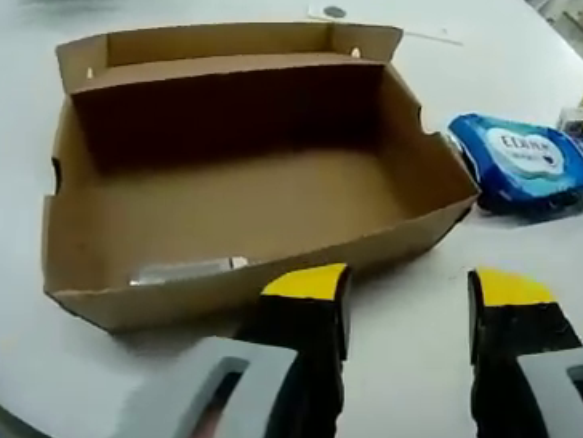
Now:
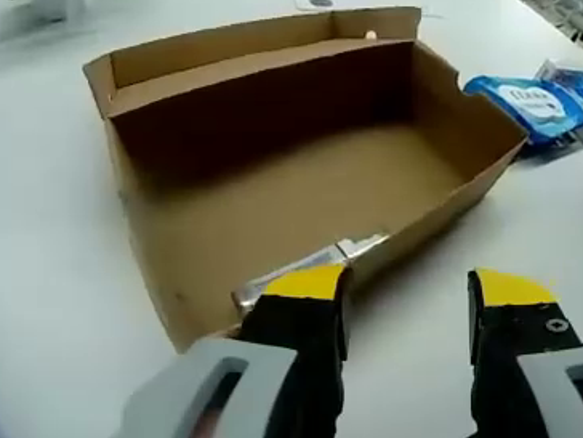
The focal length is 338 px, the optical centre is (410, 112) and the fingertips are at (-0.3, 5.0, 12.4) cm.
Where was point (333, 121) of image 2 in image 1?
[292, 134]
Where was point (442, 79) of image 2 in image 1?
[403, 110]
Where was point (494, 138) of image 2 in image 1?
[444, 183]
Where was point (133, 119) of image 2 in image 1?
[93, 99]
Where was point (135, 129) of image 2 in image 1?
[93, 108]
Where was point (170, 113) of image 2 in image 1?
[132, 98]
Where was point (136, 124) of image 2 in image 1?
[96, 104]
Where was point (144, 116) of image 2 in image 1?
[105, 97]
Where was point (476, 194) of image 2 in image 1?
[418, 243]
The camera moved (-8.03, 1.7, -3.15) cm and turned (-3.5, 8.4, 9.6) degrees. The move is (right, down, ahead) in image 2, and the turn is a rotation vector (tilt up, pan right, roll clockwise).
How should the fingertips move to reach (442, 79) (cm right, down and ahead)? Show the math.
Match in image 1: (403, 110)
Lens distortion: small
Without the rotation = (403, 110) rotated by (3.5, -8.4, -9.6) degrees = (351, 95)
Shift in x = 351 - 442 = -91 px
Pixels from centre = 351 - 410 = -59 px
Depth = (focal length × move right - pixels from centre × move ahead) / shift = (338 × (-8.03) - (-59) × (-3.15)) / (-91) = (-2714.14 - 185.85) / (-91) = -2899.99 / (-91) = 31.9 cm
Right of the camera = (x - centre x) × depth / focal length = (442 - 410) × 31.9 / 338 = 3.0 cm
Down from the camera = (y - centre y) × depth / focal length = (79 - 112) × 31.9 / 338 = -3.1 cm
Offset = (right, down, depth) - fingertips = (3.0, -3.1, 31.9) - (-0.3, 5.0, 12.4) = (3.3, -8.1, 19.5) cm
Between the fingers? no
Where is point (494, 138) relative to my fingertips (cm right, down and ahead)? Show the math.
Match in image 1: (444, 183)
Lens distortion: small
Without the rotation = (444, 183) rotated by (3.5, -8.4, -9.6) degrees = (404, 159)
Shift in x = 404 - 494 = -90 px
Pixels from centre = 404 - 410 = -6 px
Depth = (focal length × move right - pixels from centre × move ahead) / shift = (338 × (-8.03) - (-6) × (-3.15)) / (-90) = (-2714.14 - 18.9) / (-90) = -2733.04 / (-90) = 30.4 cm
Right of the camera ≈ 7.7 cm
Down from the camera ≈ 2.4 cm
Offset = (right, down, depth) - fingertips = (7.7, 2.4, 30.4) - (-0.3, 5.0, 12.4) = (8.0, -2.6, 18.0) cm
Between the fingers? no
